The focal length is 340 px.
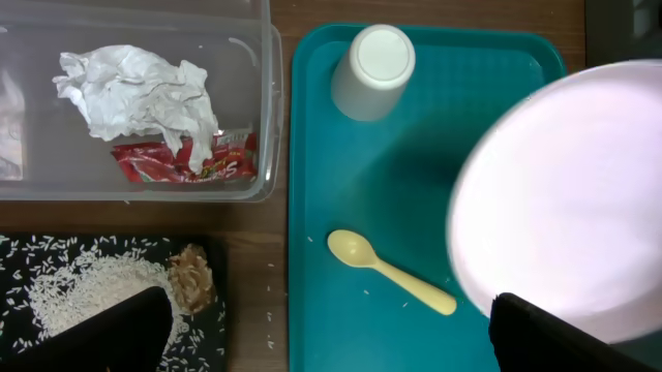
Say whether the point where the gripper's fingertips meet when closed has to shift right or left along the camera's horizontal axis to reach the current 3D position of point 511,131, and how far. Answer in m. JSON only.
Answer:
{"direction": "right", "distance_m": 0.106}

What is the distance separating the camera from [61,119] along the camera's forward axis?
335 millimetres

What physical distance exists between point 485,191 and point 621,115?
0.09m

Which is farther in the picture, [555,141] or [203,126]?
[203,126]

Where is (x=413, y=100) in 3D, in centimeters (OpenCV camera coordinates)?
(8.9, -9.6, 37.1)

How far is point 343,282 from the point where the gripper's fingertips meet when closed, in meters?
0.27

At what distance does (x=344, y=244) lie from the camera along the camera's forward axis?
1.148 feet

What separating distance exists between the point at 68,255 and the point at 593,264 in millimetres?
463

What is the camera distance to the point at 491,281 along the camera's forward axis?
0.23 meters

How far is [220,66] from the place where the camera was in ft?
1.14

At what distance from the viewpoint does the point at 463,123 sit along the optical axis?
37.5cm

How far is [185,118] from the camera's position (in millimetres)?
315

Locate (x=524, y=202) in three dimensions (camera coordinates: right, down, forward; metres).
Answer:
(0.126, 0.010, 0.219)

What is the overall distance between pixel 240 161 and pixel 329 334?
0.20m

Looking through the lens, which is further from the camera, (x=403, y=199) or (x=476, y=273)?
(x=403, y=199)

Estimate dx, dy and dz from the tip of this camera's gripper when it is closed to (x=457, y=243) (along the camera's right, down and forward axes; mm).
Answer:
(82, 2, 121)

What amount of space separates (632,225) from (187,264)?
36.4 cm

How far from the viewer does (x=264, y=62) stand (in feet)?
1.13

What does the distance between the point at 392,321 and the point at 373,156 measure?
18.1cm

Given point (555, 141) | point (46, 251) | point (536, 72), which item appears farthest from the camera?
point (536, 72)

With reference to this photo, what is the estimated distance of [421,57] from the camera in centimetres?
37.2

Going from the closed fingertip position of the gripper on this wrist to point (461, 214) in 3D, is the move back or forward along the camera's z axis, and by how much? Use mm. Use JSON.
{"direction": "forward", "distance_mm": 118}

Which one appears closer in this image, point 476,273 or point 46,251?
point 476,273

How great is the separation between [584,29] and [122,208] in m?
0.56

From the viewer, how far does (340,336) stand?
1.177 ft

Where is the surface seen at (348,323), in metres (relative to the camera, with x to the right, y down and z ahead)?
(0.017, 0.147, 0.360)

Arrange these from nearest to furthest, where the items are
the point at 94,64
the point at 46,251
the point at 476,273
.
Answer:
1. the point at 476,273
2. the point at 94,64
3. the point at 46,251
